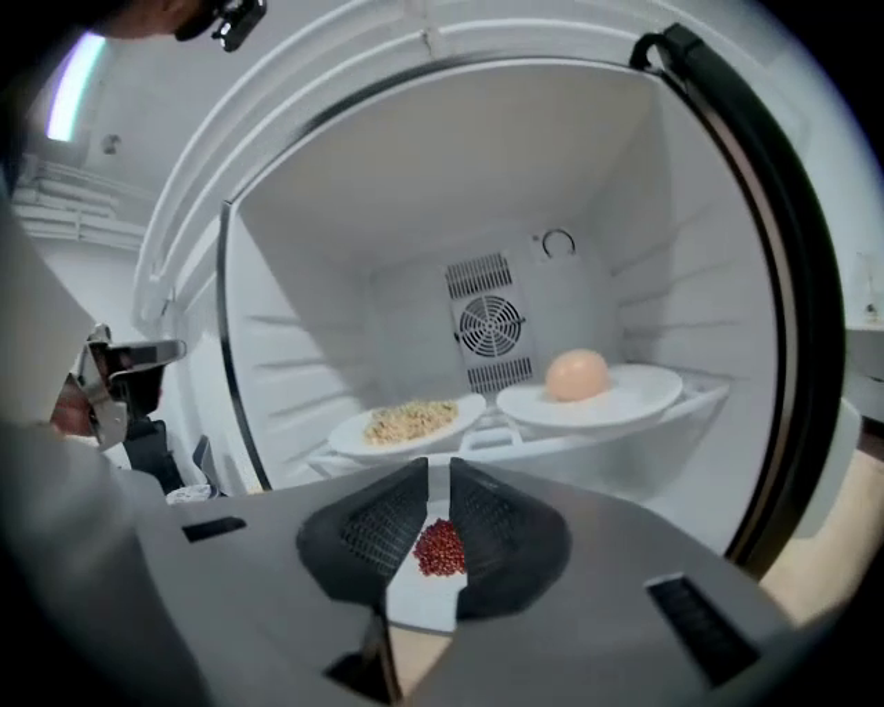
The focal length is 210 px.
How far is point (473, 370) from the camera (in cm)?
29.2
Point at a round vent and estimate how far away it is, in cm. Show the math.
Pixel: (489, 321)
Edges: (468, 304), (511, 347)
Apparent span = √((511 − 468)² + (347 − 304)²) = 61 px
Physical span ≈ 8.3 cm
Depth = focal length × physical span ÷ apparent span = 210 × 8.3 ÷ 61 = 28.6 cm
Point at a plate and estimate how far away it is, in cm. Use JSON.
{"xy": [348, 441], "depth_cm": 15.8}
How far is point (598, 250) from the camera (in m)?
0.223
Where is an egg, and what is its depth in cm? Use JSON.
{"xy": [578, 374], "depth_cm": 15.1}
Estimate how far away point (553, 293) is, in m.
0.257
